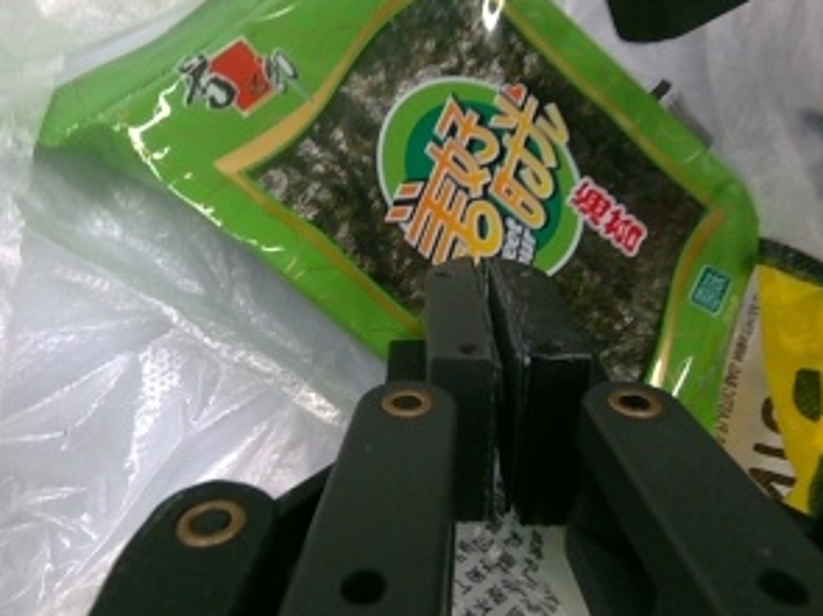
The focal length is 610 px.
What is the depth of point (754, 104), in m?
0.196
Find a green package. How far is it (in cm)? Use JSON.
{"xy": [383, 112], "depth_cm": 12.7}
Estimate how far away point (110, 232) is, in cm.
11.8
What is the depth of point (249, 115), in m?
0.112
